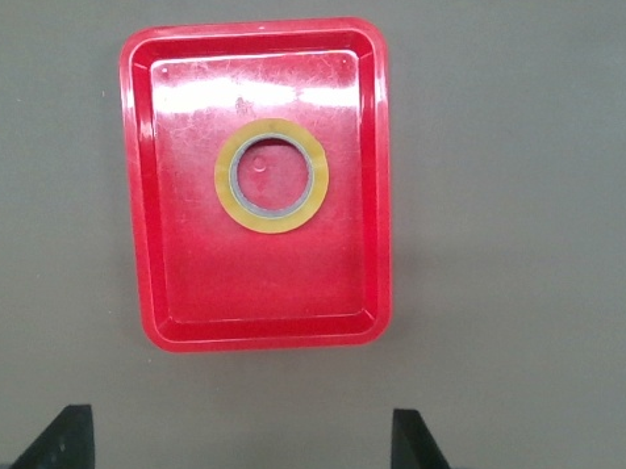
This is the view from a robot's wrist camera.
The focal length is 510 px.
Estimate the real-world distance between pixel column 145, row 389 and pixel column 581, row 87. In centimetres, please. From pixel column 145, row 389 to pixel column 581, row 87 it is 58.0 centimeters.
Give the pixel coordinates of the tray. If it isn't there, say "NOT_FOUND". column 157, row 314
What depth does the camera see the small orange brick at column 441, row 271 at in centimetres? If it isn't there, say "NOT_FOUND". NOT_FOUND
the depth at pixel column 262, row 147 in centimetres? Seen from the camera, pixel column 262, row 147 lies at a depth of 53.8 centimeters.
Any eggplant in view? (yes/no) No
